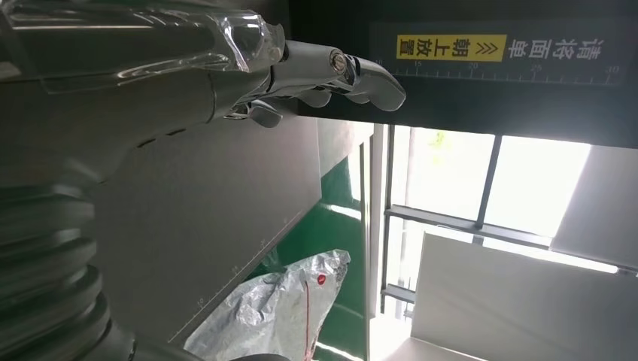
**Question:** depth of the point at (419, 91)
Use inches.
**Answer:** 13.3in.

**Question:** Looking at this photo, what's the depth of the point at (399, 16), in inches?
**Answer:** 12.4in.

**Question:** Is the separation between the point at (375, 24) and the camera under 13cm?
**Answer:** No.

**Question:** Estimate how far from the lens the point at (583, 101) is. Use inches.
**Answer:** 10.7in.

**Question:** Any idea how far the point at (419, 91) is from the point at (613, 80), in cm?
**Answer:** 15.5cm.

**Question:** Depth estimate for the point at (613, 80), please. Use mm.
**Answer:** 257mm.

